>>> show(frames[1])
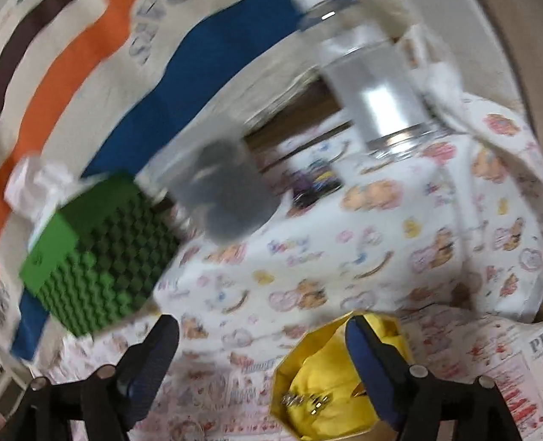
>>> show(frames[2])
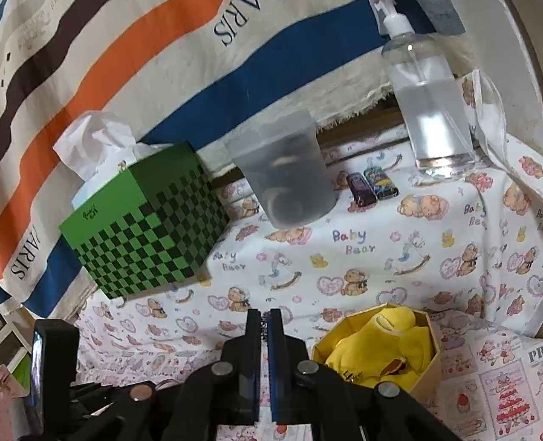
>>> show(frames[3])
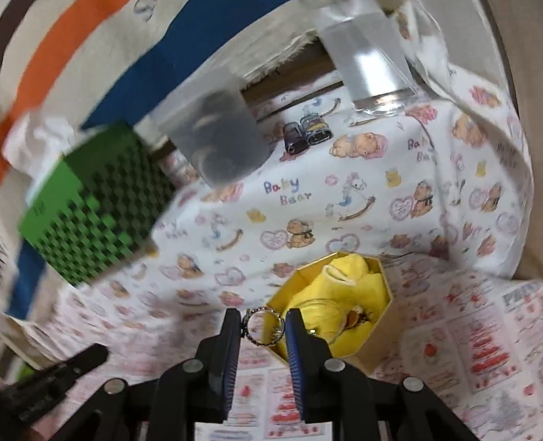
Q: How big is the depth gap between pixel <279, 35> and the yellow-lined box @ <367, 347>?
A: 0.054 meters.
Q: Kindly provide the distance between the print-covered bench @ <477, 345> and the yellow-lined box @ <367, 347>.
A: 0.103 meters.
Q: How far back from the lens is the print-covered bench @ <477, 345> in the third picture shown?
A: 0.145 meters.
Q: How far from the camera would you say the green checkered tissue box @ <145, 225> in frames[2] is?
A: 0.240 meters.
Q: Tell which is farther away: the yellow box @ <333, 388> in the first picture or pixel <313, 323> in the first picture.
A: Pixel <313, 323> in the first picture.
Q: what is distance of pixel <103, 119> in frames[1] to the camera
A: 0.251 meters.
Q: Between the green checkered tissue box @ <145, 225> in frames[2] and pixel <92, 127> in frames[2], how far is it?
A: 0.168 meters.
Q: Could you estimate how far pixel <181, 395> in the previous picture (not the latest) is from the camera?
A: 0.059 meters.
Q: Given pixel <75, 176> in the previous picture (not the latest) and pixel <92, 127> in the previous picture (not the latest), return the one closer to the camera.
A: Pixel <92, 127> in the previous picture (not the latest).
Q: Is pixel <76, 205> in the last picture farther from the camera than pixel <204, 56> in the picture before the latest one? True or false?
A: False.
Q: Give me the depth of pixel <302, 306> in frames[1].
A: 0.233 meters.
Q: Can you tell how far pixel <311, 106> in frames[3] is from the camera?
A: 0.285 meters.
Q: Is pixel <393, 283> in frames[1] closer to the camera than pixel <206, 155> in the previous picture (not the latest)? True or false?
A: True.
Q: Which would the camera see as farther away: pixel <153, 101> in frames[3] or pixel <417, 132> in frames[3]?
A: Pixel <153, 101> in frames[3].
